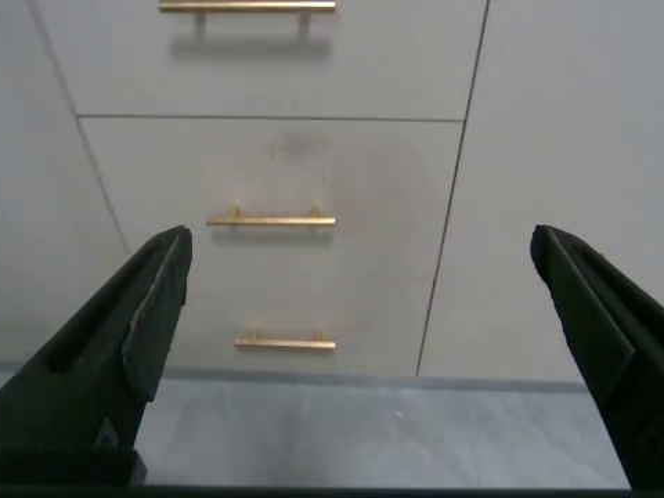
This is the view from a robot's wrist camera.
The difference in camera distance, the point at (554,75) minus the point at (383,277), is -201 millimeters.
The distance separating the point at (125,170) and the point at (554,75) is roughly 489 millimeters.
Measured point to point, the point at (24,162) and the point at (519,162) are 589 millimeters apart.
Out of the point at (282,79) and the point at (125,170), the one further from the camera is the point at (125,170).
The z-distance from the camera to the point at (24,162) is 540 millimeters.
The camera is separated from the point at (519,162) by 526 millimeters.
